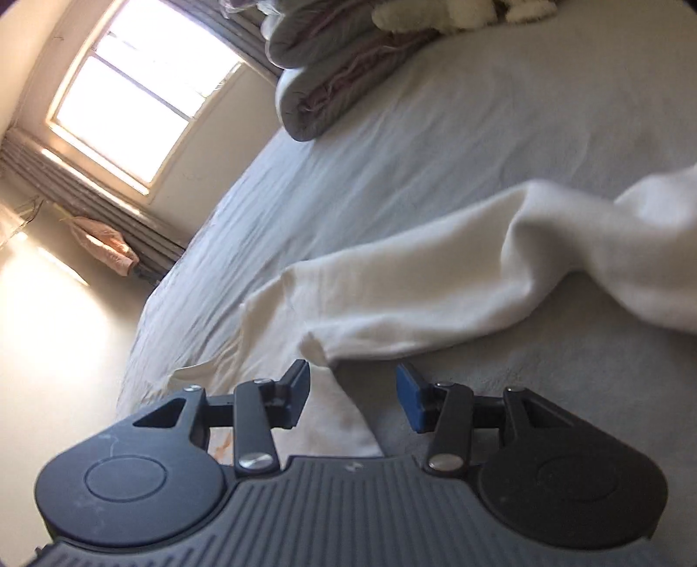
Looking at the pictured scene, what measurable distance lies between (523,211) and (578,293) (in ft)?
0.137

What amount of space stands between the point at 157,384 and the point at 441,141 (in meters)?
0.679

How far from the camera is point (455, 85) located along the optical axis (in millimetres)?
280

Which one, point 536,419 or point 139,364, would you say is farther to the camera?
point 139,364

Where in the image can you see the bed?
[392, 151]

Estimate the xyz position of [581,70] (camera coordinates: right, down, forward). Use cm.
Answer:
(17.7, -16.9, 15.7)

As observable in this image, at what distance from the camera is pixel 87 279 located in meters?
1.906

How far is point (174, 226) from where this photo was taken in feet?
7.589

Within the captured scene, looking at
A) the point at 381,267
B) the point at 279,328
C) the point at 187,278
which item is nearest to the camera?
the point at 381,267

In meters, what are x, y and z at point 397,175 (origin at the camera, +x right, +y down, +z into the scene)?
(0.041, -0.104, 0.278)

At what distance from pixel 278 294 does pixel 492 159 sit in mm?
216

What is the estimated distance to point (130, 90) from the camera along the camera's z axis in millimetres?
1695

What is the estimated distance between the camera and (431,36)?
1.423 feet

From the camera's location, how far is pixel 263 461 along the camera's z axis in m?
0.057

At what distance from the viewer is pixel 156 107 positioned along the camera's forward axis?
6.085 feet

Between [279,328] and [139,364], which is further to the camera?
[139,364]

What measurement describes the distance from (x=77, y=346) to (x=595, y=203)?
2412mm

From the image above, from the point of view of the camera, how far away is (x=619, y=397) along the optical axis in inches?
3.11
